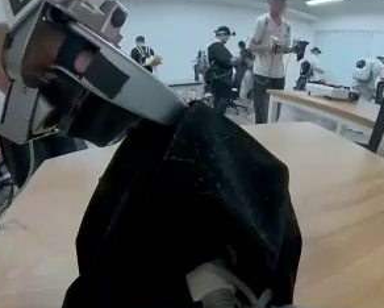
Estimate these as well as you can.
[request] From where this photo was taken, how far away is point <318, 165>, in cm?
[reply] Estimated at 33.1 cm.
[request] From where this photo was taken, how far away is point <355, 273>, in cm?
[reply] Estimated at 12.6 cm.
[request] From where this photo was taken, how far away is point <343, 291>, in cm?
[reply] Estimated at 11.3 cm.
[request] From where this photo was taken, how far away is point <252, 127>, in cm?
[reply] Estimated at 56.1 cm.
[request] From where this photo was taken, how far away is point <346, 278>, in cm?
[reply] Estimated at 12.3 cm.
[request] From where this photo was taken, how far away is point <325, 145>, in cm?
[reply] Estimated at 42.7 cm.
